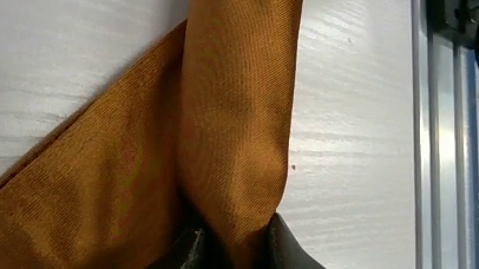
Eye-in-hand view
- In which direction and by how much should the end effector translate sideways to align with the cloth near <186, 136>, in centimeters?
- left 1.4 cm
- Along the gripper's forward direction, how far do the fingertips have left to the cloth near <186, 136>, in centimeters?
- 1.4 cm
